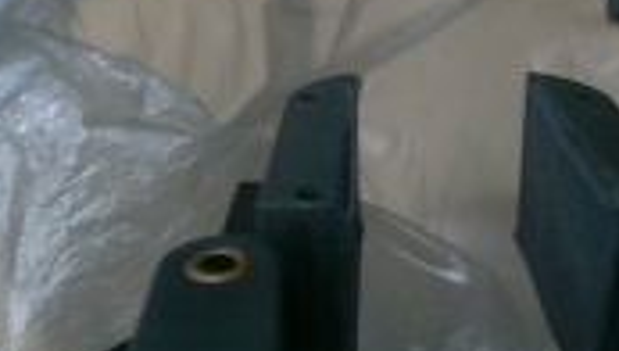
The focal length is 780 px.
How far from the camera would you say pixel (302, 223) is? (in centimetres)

About 7.3 centimetres from the camera.

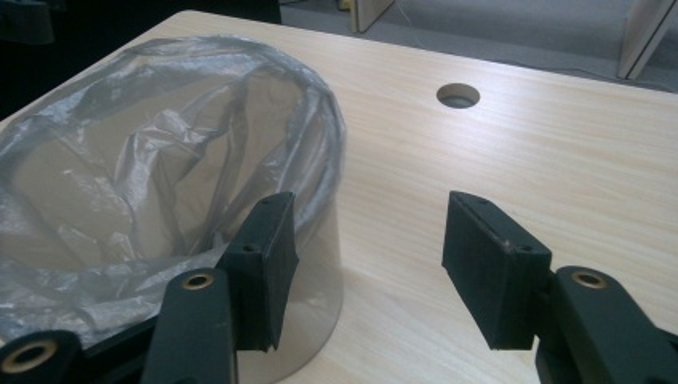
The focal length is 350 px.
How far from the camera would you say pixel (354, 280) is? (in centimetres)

About 28.2 centimetres from the camera.

